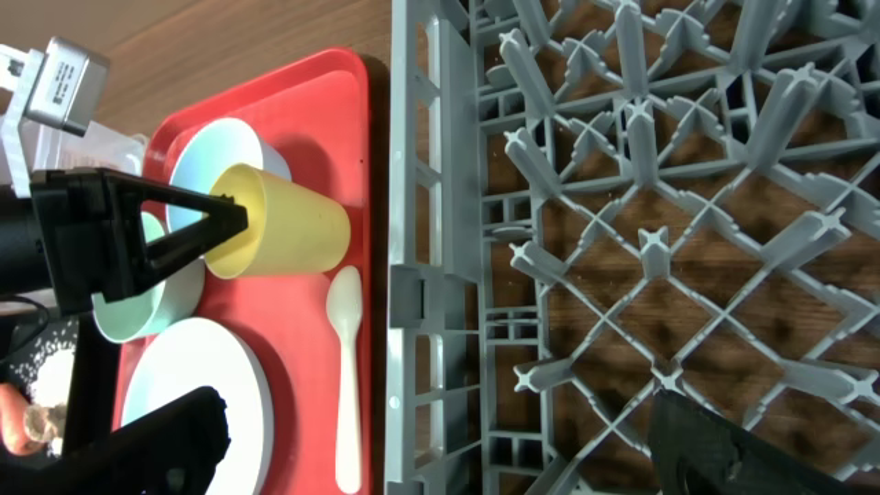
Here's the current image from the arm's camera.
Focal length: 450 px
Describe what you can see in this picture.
A red tray holding a yellow cup, a white spoon, a white plate and pale blue and green dishes sits beside a grey plastic dish rack on a wooden surface, with black gripper parts in view.
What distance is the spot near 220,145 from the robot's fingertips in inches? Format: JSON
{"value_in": 15.0}
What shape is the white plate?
The white plate is round.
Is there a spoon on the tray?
Yes, there is.
